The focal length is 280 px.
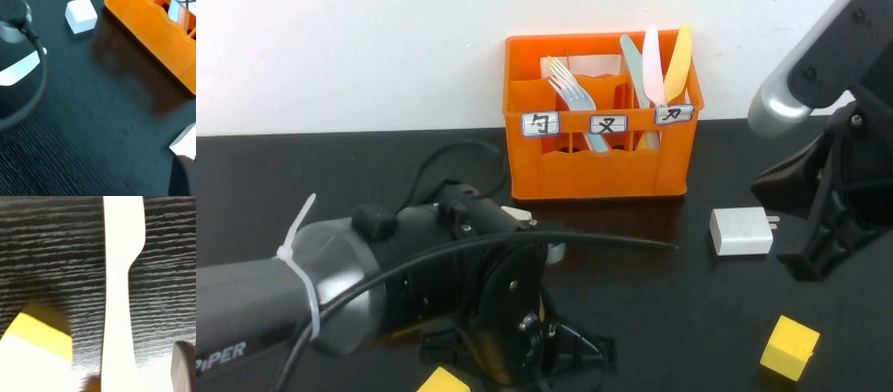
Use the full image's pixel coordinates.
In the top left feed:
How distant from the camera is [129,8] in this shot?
1.322 ft

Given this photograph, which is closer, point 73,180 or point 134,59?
point 73,180

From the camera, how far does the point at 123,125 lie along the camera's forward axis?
37.7 cm

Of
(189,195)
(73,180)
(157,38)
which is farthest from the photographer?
(157,38)

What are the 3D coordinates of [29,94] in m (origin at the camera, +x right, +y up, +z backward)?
(-0.088, 0.005, -0.358)

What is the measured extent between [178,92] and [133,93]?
0.07m

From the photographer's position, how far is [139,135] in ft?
1.24

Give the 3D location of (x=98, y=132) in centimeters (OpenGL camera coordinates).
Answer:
(0.1, -4.5, -36.5)

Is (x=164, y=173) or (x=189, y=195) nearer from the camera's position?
(x=189, y=195)

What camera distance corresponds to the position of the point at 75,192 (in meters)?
0.33

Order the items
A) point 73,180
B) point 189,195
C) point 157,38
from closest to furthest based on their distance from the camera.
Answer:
1. point 189,195
2. point 73,180
3. point 157,38

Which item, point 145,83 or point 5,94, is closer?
point 5,94

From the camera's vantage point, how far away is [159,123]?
391 millimetres

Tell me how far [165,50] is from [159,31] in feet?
0.10

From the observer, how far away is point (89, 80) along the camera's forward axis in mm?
389

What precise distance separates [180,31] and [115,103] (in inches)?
4.80

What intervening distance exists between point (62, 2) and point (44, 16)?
0.04 m

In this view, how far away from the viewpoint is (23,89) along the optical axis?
1.174 ft

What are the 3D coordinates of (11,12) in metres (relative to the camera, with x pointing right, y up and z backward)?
(-0.059, 0.058, -0.191)

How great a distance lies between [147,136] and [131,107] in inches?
1.74

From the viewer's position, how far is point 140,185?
35.4 cm

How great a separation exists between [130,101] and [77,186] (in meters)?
0.14

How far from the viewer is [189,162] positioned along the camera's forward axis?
10.9 cm
